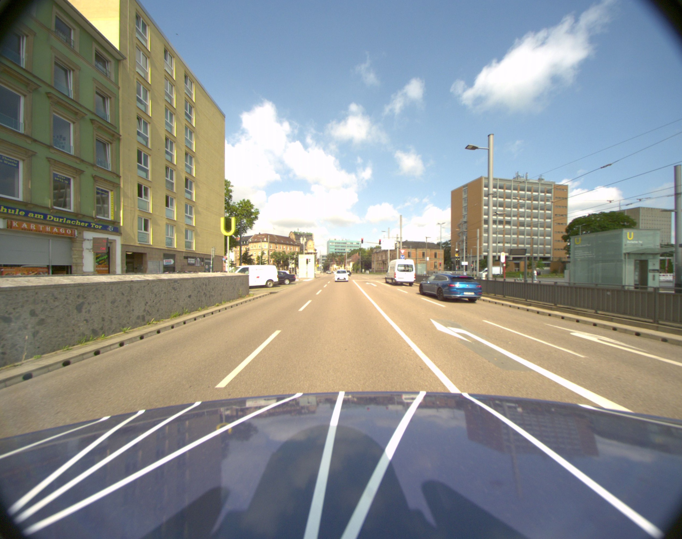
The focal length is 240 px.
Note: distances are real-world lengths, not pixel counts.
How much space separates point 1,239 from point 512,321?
2304 centimetres

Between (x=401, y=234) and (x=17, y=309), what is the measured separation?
3401 centimetres

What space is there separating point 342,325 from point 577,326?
24.3 feet

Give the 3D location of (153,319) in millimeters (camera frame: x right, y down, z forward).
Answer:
(-5255, 1305, 6672)

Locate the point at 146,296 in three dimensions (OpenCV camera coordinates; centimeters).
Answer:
(-527, 66, 644)

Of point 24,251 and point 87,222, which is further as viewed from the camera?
point 87,222

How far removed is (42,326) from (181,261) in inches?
910

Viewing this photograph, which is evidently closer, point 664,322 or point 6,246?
point 664,322

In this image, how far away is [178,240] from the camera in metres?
23.8

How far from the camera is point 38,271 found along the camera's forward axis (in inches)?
519

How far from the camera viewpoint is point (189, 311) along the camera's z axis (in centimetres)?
820

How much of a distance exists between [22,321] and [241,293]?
28.0 ft

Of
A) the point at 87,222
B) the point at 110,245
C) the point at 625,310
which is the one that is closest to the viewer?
the point at 625,310

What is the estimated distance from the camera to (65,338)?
4558 millimetres

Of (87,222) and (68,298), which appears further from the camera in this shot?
(87,222)

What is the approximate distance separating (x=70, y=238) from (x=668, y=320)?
25.9 m

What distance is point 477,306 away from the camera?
909 centimetres

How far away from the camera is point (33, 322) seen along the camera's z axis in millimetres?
4080

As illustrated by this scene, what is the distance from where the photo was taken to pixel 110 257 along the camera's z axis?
17.0 metres

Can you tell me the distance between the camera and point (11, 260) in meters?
12.1

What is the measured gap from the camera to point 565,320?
313 inches

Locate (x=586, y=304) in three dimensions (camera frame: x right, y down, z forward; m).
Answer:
(7.97, 1.04, 7.83)

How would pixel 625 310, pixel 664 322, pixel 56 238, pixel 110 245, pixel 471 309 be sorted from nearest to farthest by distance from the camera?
pixel 664 322 < pixel 625 310 < pixel 471 309 < pixel 56 238 < pixel 110 245
